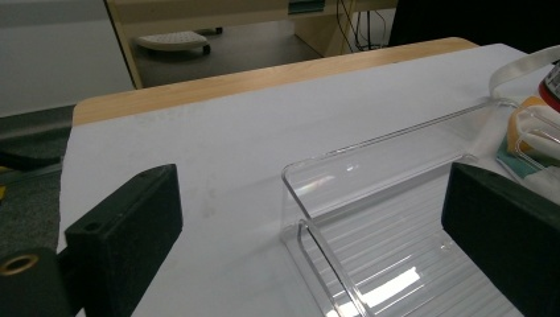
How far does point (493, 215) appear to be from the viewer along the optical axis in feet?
0.247

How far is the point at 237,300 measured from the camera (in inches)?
8.22

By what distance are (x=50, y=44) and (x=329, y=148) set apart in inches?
50.93

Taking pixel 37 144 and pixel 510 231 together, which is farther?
pixel 37 144

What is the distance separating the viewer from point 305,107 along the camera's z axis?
393 mm

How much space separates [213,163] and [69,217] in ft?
0.449

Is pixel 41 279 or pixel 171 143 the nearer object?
pixel 41 279

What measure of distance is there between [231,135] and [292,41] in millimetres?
1885

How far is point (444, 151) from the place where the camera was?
0.339 meters

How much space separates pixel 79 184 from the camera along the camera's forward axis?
0.281 meters

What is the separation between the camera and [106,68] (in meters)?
1.233

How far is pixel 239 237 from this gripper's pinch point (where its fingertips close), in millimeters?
153

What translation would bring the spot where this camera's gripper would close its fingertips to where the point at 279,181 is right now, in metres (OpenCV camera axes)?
(-0.011, 0.016, 0.180)

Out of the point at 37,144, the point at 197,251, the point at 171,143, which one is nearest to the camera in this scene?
the point at 197,251

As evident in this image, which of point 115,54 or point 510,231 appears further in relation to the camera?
point 115,54

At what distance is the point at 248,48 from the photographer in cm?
192.9

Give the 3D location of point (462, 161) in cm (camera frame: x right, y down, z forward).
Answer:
(20.9, 0.4, 32.7)

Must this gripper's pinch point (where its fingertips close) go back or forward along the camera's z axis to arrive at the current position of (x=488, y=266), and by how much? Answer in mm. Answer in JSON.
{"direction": "back", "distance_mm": 36}

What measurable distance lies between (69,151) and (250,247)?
0.235 meters

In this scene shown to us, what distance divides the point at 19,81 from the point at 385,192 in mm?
1472

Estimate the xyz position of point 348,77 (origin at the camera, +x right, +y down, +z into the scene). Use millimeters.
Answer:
(108, -130, 459)

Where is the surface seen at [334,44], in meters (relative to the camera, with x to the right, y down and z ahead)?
(0.333, -0.702, 1.758)

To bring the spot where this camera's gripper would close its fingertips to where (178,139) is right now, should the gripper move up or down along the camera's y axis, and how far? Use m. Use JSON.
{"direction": "up", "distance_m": 0.030}

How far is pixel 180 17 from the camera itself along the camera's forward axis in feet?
4.237

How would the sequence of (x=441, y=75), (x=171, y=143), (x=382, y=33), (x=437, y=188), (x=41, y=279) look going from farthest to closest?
(x=382, y=33)
(x=441, y=75)
(x=171, y=143)
(x=437, y=188)
(x=41, y=279)

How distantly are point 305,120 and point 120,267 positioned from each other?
1.064 feet

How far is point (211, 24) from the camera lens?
136.8 cm
